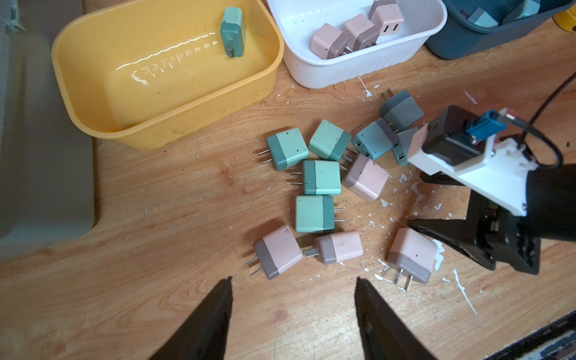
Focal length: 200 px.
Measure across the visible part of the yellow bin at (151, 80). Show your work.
Real span ≈ 24.4 cm
Edges: (63, 100), (278, 30)
Span in the image = √((278 − 63)² + (100 − 30)²) = 226 px
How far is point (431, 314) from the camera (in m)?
0.24
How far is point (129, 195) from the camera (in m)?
0.25
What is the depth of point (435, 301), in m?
0.24
